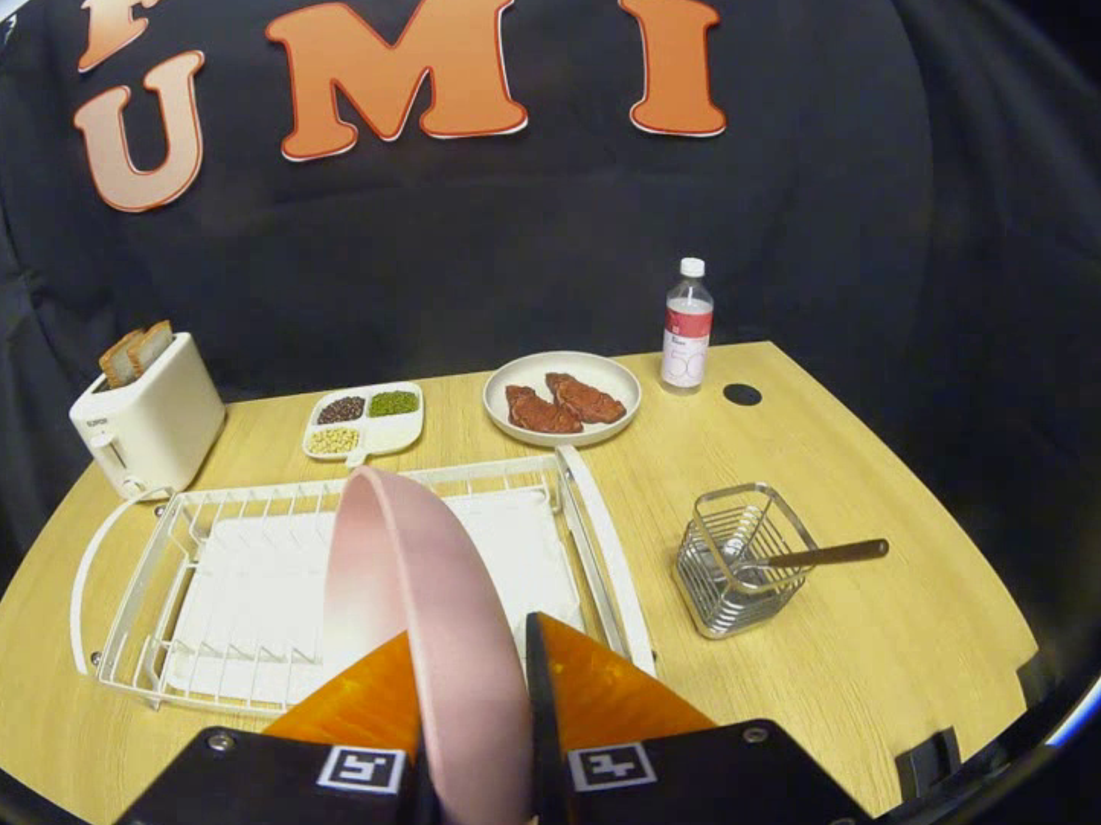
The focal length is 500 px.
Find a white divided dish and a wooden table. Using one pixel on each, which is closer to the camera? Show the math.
White divided dish: at (363, 421), depth ≈ 62.7 cm
Wooden table: at (866, 654), depth ≈ 25.7 cm
Comparison: 25.7 < 62.7
Answer: wooden table
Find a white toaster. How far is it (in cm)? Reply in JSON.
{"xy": [150, 417], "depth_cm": 47.2}
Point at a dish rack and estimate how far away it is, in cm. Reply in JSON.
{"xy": [256, 578], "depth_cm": 40.8}
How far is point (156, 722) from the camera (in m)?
0.262
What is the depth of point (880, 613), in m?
0.286
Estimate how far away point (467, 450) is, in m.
0.573
